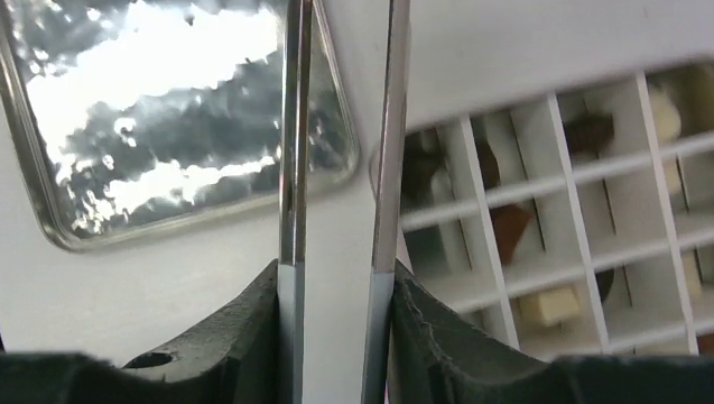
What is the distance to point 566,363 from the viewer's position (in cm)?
3.5

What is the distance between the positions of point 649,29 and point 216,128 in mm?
263

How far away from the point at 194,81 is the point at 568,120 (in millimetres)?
215

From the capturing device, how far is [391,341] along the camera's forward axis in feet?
0.377

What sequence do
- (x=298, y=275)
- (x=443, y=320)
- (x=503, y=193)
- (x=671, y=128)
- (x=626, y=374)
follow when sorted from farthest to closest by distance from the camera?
(x=671, y=128) > (x=503, y=193) > (x=298, y=275) > (x=443, y=320) > (x=626, y=374)

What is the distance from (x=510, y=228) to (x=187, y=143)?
0.190m

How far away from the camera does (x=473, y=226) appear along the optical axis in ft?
0.846

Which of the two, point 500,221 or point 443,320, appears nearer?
point 443,320

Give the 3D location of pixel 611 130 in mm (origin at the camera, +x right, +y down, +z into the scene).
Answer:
(137, -38, 267)

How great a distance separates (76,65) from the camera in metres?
0.269

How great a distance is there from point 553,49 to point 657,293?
15.0 cm

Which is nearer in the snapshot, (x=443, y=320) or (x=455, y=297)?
(x=443, y=320)

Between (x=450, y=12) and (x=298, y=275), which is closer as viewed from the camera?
(x=298, y=275)

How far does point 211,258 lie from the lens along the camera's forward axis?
11.09 inches

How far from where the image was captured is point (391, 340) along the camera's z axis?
0.377 ft

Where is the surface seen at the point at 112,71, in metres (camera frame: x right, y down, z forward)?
(-0.139, -0.074, 0.271)

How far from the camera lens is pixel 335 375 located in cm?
29.0

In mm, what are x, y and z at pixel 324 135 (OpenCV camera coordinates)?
(-19, -38, 281)

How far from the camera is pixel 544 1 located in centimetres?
29.1

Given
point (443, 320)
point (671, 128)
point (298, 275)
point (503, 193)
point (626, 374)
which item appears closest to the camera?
point (626, 374)

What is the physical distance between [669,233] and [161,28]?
0.963ft

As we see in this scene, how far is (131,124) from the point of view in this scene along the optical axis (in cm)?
27.3

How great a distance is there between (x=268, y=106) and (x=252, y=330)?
0.208 m
